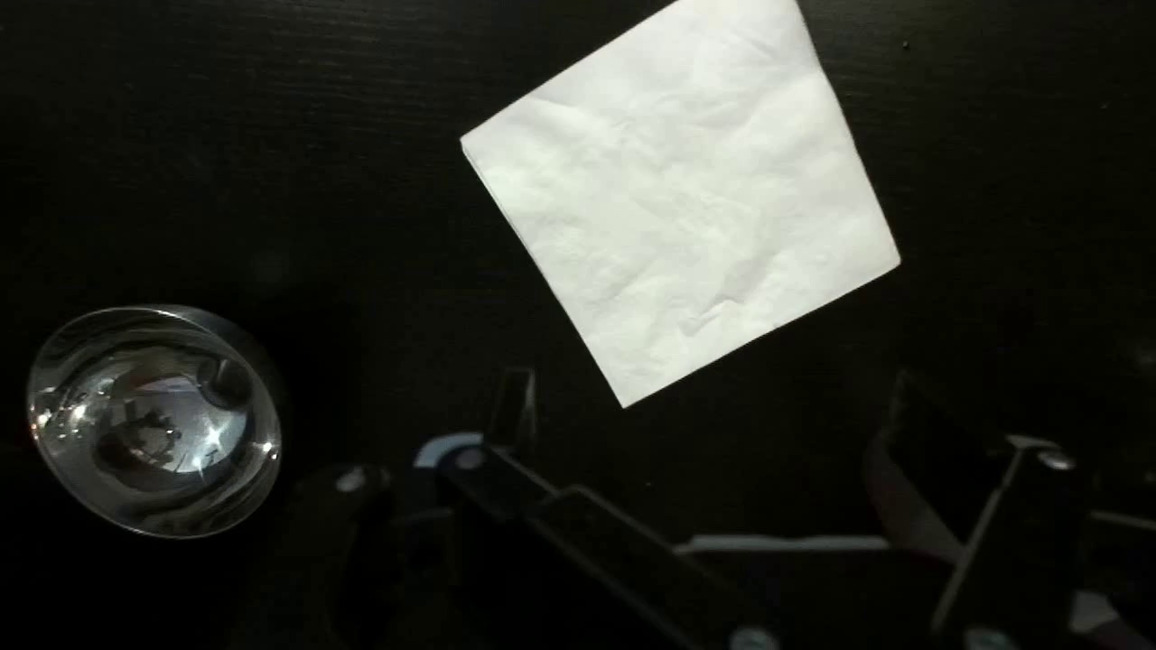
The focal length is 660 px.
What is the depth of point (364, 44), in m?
0.323
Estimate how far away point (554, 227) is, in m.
0.341
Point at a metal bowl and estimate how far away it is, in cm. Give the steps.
Pixel: (154, 421)
Endpoints: (28, 421), (280, 421)
Apparent size = 280 − 28 = 252 px
Physical size ≈ 12.8 cm
Distance from the camera = focal length × physical size ÷ apparent size = 660 × 12.8 ÷ 252 = 33.5 cm
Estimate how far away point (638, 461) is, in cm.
37.8
